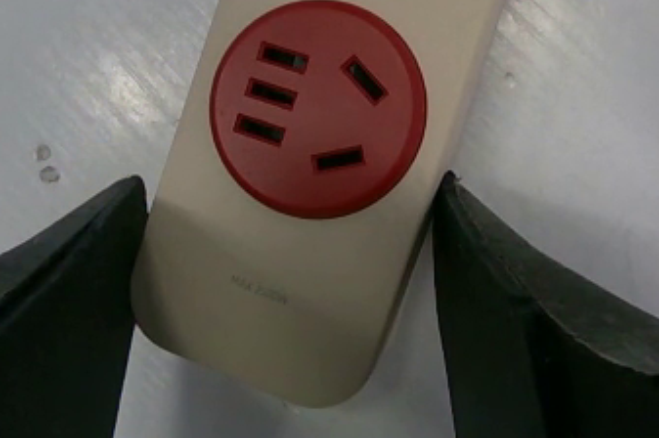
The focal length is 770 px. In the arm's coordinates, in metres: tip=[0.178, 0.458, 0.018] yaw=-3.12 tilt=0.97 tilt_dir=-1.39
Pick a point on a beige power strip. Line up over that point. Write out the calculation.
Beige power strip: pixel (266, 296)
Spot straight below the gripper: (287, 202)
Error right in the image ≈ 0.003 m
Error up in the image ≈ -0.014 m
Image right, in the arm's axes = (cos(yaw), sin(yaw)) = (cos(-3.12), sin(-3.12)) = (-1.000, -0.022)
Image up, in the arm's axes = (-sin(yaw), cos(yaw)) = (0.022, -1.000)
Move = error right × image right + error up × image up = 0.003 × (-1.000, -0.022) + (-0.014) × (0.022, -1.000) = (-0.003, 0.014) m
Target = tip + move = (0.178, 0.458) + (-0.003, 0.014) = (0.175, 0.472) m
Length of the move = √((-0.003)² + 0.014²) = 0.014 m
Lined up before moving (within 0.02 m)? 0.014 < 0.02, so yes
